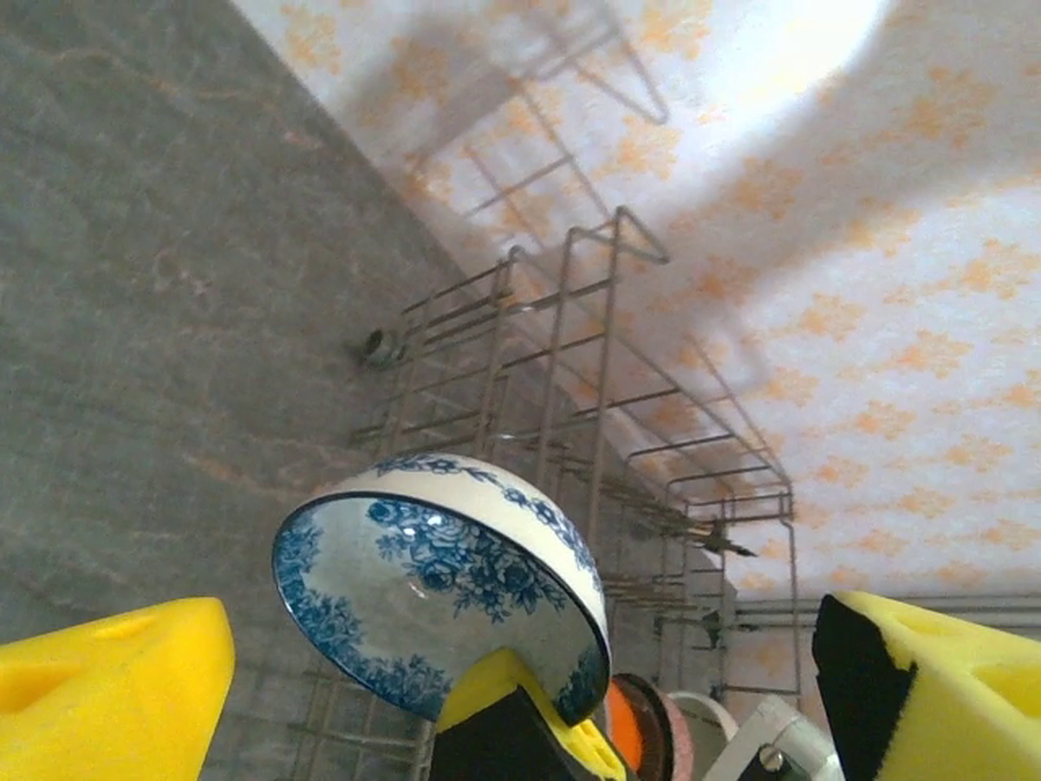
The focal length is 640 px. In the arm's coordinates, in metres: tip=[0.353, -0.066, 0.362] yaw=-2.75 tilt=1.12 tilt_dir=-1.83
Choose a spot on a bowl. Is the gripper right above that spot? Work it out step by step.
Bowl: pixel (439, 560)
Where the gripper would land: left of the image
Error right in the image ~ 0.099 m
Error up in the image ~ 0.025 m
Image right, in the arm's axes = (cos(yaw), sin(yaw)) = (cos(-2.75), sin(-2.75)) = (-0.924, -0.382)
Image up, in the arm's axes = (-sin(yaw), cos(yaw)) = (0.382, -0.924)
Move = error right * image right + error up * image up = 0.099 * (-0.924, -0.382) + 0.025 * (0.382, -0.924) = (-0.082, -0.061) m
New position = tip + move = (0.353, -0.066) + (-0.082, -0.061) = (0.271, -0.127) m
Length of the move = sqrt((-0.082)**2 + (-0.061)**2) = 0.102 m
Lined up (within 0.02 m)? 0.102 >= 0.02, so no
